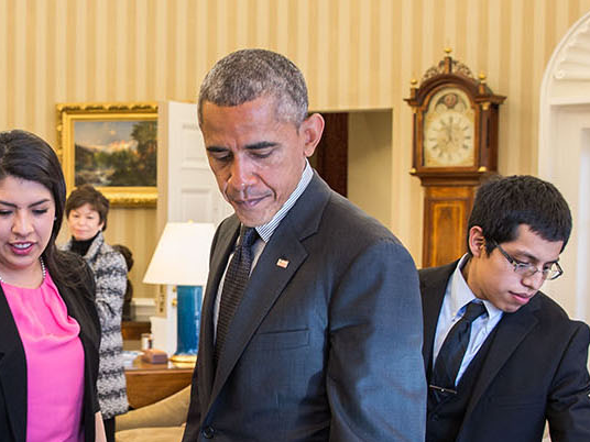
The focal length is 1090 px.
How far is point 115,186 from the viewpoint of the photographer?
9.59 meters

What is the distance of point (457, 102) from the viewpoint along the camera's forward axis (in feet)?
26.8

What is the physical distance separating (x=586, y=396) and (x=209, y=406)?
3.24 feet

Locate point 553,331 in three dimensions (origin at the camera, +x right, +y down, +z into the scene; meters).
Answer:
(0.59, 0.26, 2.56)

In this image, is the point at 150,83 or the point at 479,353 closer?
the point at 479,353

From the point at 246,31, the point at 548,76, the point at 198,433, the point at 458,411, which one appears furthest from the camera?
the point at 246,31

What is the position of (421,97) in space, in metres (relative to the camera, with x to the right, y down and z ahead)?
(0.92, -0.91, 8.29)

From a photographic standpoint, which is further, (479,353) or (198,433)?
(479,353)

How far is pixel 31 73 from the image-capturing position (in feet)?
31.7

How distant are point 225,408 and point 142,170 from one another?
7691 mm

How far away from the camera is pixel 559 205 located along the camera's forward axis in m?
2.52

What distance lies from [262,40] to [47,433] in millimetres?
7152

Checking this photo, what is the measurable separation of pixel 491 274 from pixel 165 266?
3.94 metres

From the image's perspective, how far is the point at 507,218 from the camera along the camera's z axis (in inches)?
97.5

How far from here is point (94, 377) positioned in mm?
2588

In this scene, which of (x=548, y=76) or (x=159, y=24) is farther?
(x=159, y=24)

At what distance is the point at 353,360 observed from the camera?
1881 mm

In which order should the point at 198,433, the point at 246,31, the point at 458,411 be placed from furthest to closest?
the point at 246,31, the point at 458,411, the point at 198,433

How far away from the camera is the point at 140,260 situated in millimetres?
9720

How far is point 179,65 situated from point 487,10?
2.71 m

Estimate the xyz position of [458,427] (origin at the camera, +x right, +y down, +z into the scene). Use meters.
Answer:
(0.37, 0.47, 2.52)

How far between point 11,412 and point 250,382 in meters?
0.67

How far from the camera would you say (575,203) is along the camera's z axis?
312 inches
